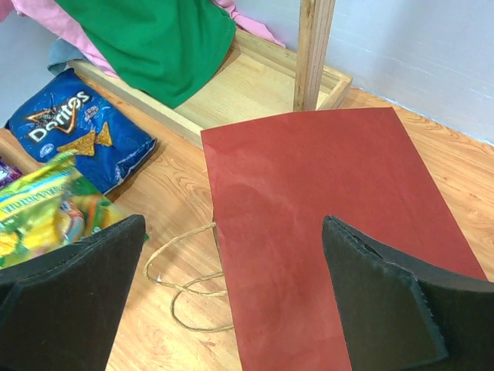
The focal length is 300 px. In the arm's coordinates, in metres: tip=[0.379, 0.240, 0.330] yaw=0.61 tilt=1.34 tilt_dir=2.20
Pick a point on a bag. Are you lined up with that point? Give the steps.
Bag: pixel (285, 185)
Where the gripper would land if it went straight down: (252, 279)
Offset right in the picture ≈ 0.038 m
Offset up in the picture ≈ 0.100 m
Picture right, in the arm's axes = (cos(yaw), sin(yaw)) = (cos(0.61), sin(0.61)) = (0.820, 0.573)
Picture up, in the arm's axes = (-sin(yaw), cos(yaw)) = (-0.573, 0.820)
Move = offset right * picture right + offset up * picture up = 0.038 * (0.820, 0.573) + 0.100 * (-0.573, 0.820) = (-0.026, 0.104) m
Target = tip + move = (0.379, 0.240) + (-0.026, 0.104) = (0.353, 0.344) m
Length of the move = sqrt((-0.026)^2 + 0.104^2) = 0.107 m
Lined up (within 0.02 m)? 0.107 >= 0.02, so no
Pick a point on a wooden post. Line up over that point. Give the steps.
Wooden post: pixel (312, 46)
Where the gripper would land if it went straight down: (252, 279)
Offset right in the picture ≈ 0.074 m
Offset up in the picture ≈ 0.234 m
Picture right, in the arm's axes = (cos(yaw), sin(yaw)) = (cos(0.61), sin(0.61)) = (0.820, 0.573)
Picture up, in the arm's axes = (-sin(yaw), cos(yaw)) = (-0.573, 0.820)
Move = offset right * picture right + offset up * picture up = 0.074 * (0.820, 0.573) + 0.234 * (-0.573, 0.820) = (-0.073, 0.234) m
Target = tip + move = (0.379, 0.240) + (-0.073, 0.234) = (0.306, 0.474) m
Length of the move = sqrt((-0.073)^2 + 0.234^2) = 0.245 m
Lined up before moving (within 0.02 m)? 0.245 >= 0.02, so no
